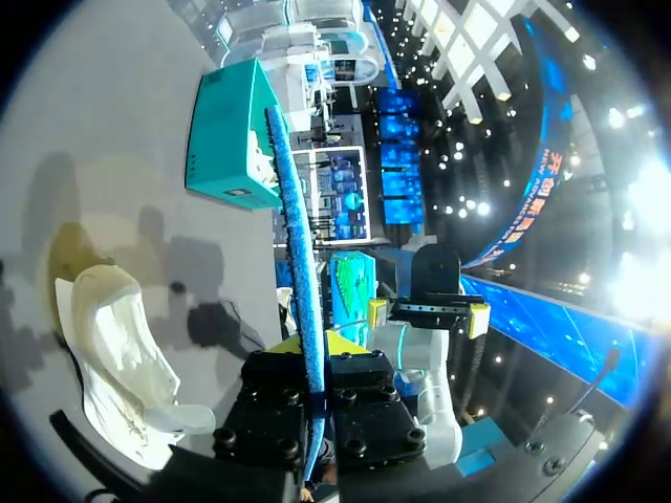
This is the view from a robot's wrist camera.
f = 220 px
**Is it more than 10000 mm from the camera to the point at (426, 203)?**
No

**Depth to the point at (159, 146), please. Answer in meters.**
About 0.261 m

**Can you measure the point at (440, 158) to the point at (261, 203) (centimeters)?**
About 641.1 cm

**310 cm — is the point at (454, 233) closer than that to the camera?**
No

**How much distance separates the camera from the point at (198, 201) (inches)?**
About 15.9 in

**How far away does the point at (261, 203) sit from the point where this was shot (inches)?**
About 24.4 in

